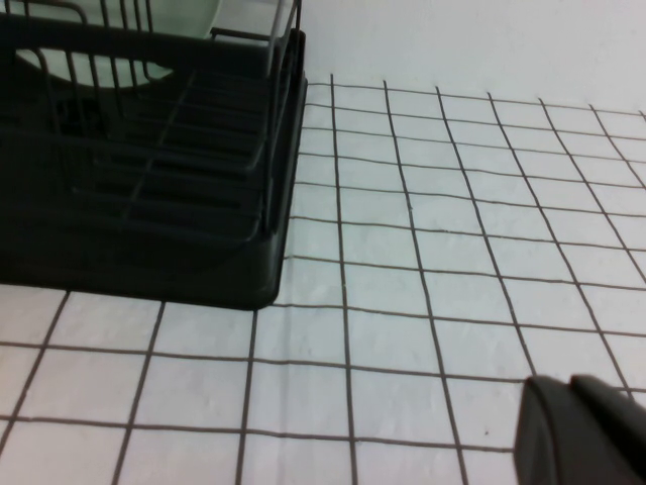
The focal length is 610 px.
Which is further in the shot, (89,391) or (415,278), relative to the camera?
(415,278)

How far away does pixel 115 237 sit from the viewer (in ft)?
1.085

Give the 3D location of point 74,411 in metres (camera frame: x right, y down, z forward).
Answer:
(-0.115, 0.078, 0.294)

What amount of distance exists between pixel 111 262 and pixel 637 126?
0.528 metres

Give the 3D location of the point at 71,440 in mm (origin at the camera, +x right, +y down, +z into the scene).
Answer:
(-112, 88, 283)

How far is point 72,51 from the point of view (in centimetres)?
26.2

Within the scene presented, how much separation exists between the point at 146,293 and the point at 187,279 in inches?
1.02

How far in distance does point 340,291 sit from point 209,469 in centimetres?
13.7

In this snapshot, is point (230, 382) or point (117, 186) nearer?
point (230, 382)

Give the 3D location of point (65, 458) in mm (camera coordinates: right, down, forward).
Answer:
(-112, 94, 277)

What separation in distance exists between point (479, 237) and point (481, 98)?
0.230 metres

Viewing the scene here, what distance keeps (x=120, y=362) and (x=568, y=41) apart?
51.4 centimetres

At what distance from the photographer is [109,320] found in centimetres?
33.5

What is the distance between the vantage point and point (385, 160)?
19.68 inches

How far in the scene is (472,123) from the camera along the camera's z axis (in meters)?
0.570

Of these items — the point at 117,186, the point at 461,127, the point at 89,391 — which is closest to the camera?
the point at 89,391

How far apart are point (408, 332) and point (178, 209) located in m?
0.151

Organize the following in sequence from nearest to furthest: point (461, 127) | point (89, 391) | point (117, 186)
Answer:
point (89, 391) < point (117, 186) < point (461, 127)

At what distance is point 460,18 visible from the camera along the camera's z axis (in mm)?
576

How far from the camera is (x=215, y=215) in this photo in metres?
0.341

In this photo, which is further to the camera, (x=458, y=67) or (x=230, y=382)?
(x=458, y=67)

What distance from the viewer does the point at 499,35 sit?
58.8 centimetres

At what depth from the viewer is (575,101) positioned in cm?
63.4
